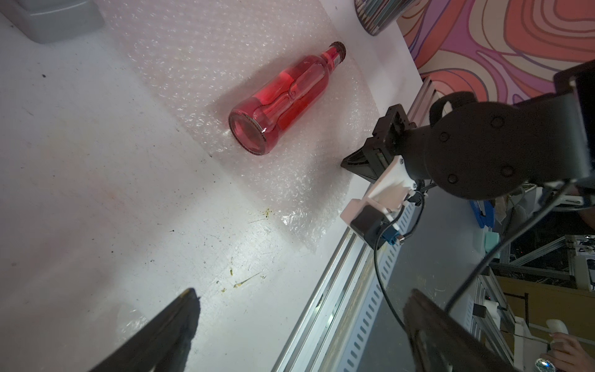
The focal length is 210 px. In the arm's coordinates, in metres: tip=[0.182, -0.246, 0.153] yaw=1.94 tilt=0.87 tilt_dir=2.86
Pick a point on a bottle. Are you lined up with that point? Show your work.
Bottle: at (261, 118)
Spot straight below the gripper: (216, 259)
Gap right in the image ≈ 0.025 m
Gap up in the image ≈ 0.132 m
Image right, in the arm's axes = (cos(yaw), sin(yaw)) = (cos(1.94), sin(1.94)) = (-0.361, 0.933)
Image up, in the arm's axes = (-sin(yaw), cos(yaw)) = (-0.933, -0.361)
Move = gap right × image right + gap up × image up = 0.025 × (-0.361, 0.933) + 0.132 × (-0.933, -0.361) = (-0.132, -0.024) m
New position = tip + move = (0.182, -0.246) + (-0.132, -0.024) = (0.050, -0.270) m
Distance to move = √((-0.132)² + (-0.024)²) = 0.134 m
Lined up (within 0.02 m)? 0.134 ≥ 0.02, so no
